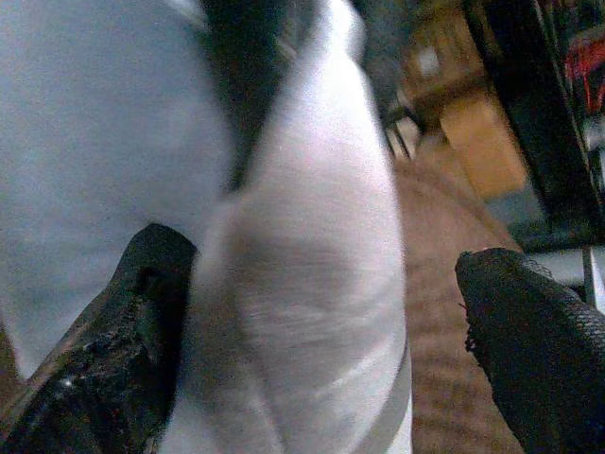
Input: How far does the camera sit from the surface at <80, 324>?
Output: 6.5 cm
Input: What's the spatial distance between the surface at <501, 411> and the surface at <80, 324>?
Output: 8.3 cm
Input: If I'm looking through this camera, how far away is the surface at <350, 256>?
Output: 6.6 cm
Input: How much distance separates the camera from the surface at <210, 246>?
Output: 7.0 cm
Input: how much farther is the surface at <99, 257> compared to the surface at <226, 377>
Output: 2.8 cm
Input: Range to the surface at <73, 245>?
Output: 9.4 cm
